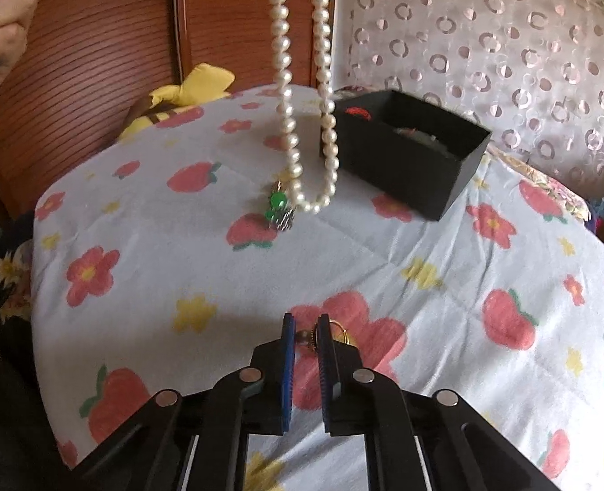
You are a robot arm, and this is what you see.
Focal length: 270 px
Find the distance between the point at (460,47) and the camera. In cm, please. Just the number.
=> 122.4
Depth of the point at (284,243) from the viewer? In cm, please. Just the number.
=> 17.4
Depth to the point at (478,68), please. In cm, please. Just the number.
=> 124.6
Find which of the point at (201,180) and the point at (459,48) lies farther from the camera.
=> point at (459,48)
